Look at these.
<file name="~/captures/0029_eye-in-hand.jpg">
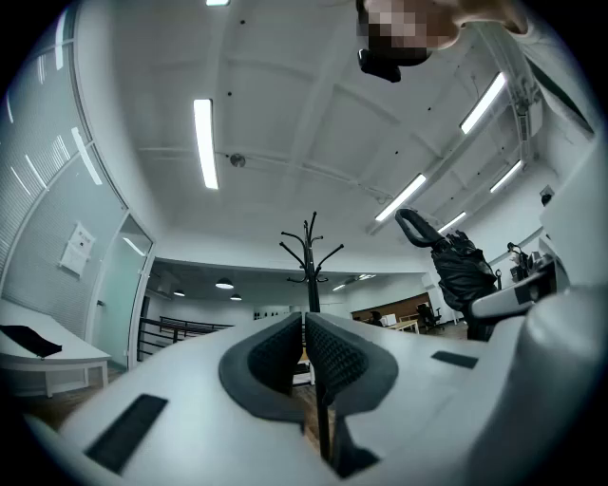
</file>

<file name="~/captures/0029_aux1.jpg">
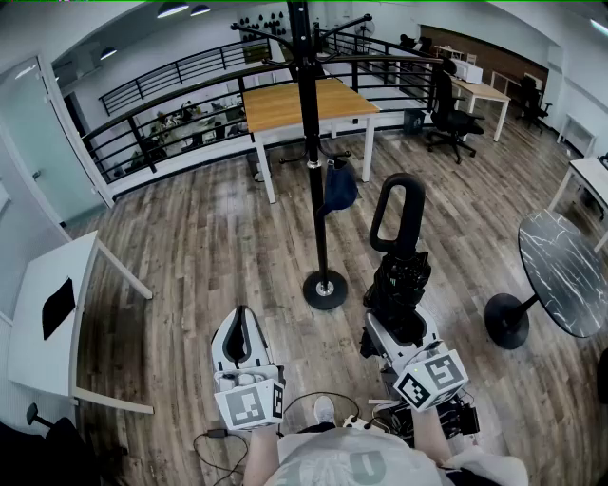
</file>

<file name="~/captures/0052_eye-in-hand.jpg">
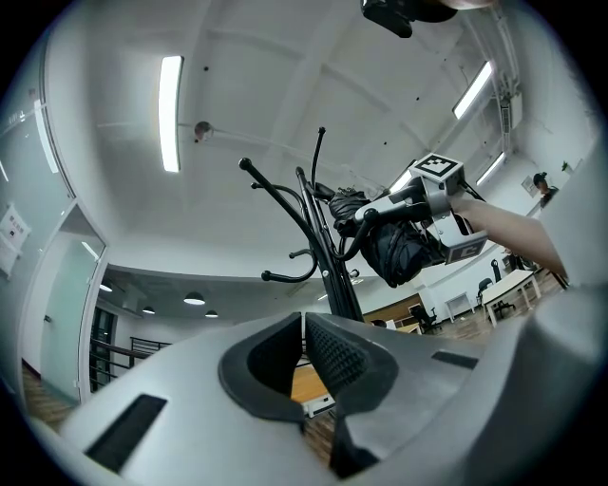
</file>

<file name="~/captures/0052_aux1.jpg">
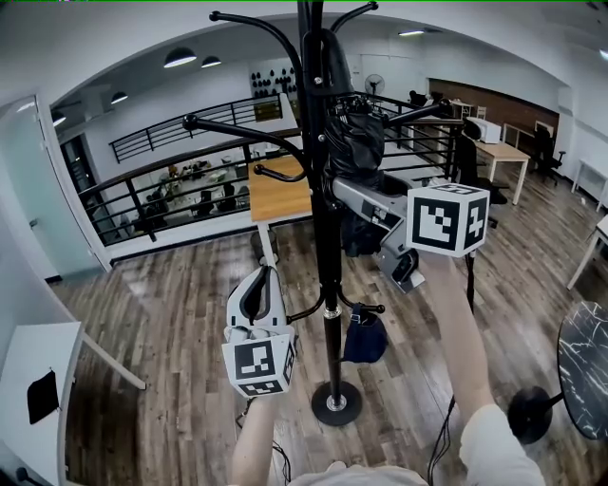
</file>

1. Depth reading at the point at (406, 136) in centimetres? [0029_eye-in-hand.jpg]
It's roughly 204 cm from the lens.
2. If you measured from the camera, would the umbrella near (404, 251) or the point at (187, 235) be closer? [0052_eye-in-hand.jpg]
The umbrella near (404, 251) is closer.
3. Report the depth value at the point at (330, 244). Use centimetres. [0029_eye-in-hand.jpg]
That's 360 cm.
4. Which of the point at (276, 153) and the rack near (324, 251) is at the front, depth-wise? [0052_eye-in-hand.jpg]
That's the rack near (324, 251).
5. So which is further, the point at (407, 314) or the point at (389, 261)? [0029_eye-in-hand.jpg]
The point at (407, 314) is farther.
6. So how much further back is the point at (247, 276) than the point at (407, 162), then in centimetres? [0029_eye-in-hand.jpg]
Roughly 313 cm.
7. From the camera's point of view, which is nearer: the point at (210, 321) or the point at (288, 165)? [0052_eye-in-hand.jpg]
The point at (288, 165), it seems.
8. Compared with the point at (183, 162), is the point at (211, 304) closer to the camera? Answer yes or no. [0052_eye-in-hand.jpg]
no
